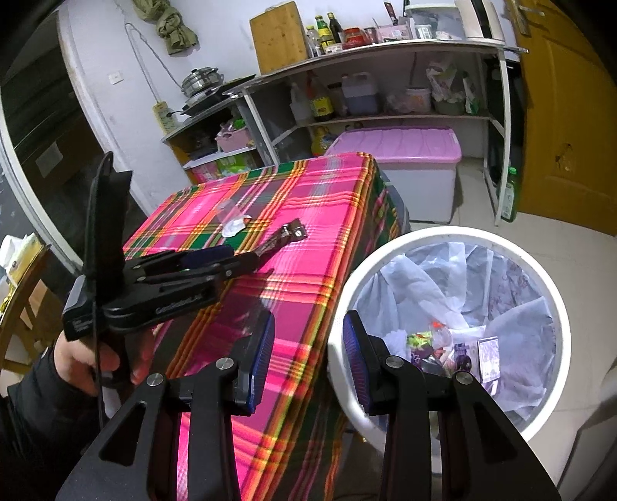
Query: Estimate the camera's range to the pink-lidded storage box near (405, 154).
Result: Estimated at 719 mm.
Query: How do the wrapper near (286, 234) and the point at (422, 83) compare, which is closer to the camera?
Result: The wrapper near (286, 234) is closest.
Query: So which is further, the point at (155, 158) or the point at (209, 341)?
Result: The point at (155, 158) is the more distant one.
Query: In terms of depth, which comes first from the camera: the point at (191, 137) or the point at (302, 69)?
Result: Looks like the point at (302, 69).
Query: How far from the camera would you say the point at (322, 308) is?
Result: The point at (322, 308) sits about 194 mm away.
Query: For the log: distance between the point at (302, 69) and the pink-lidded storage box near (405, 154)?
Result: My estimate is 524 mm.
Query: What depth does the camera see the point at (280, 307) at?
Result: I'd say 206 mm.
Query: How much distance lies between the wrapper near (286, 234) and the point at (422, 83), point to point?
Result: About 1153 mm.
